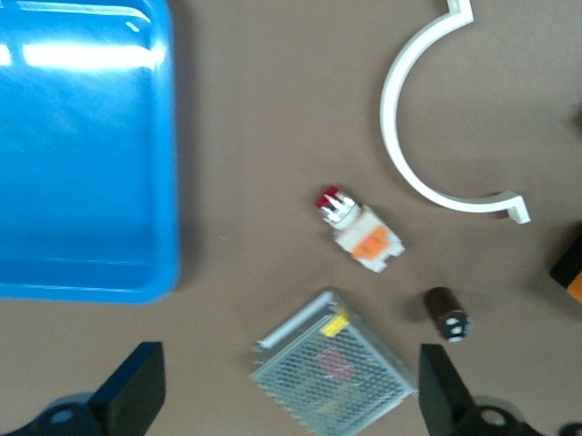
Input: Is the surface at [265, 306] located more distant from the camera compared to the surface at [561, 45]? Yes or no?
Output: yes
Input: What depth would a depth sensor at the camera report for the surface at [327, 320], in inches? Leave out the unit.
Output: 14.9
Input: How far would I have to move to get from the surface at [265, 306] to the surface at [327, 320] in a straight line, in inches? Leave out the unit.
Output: 2.7
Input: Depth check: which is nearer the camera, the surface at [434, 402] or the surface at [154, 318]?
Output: surface at [434, 402]
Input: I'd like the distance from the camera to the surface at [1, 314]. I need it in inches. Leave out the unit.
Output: 17.0
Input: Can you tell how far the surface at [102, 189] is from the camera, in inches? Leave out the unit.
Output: 15.4
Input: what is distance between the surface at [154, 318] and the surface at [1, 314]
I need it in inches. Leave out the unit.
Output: 5.6
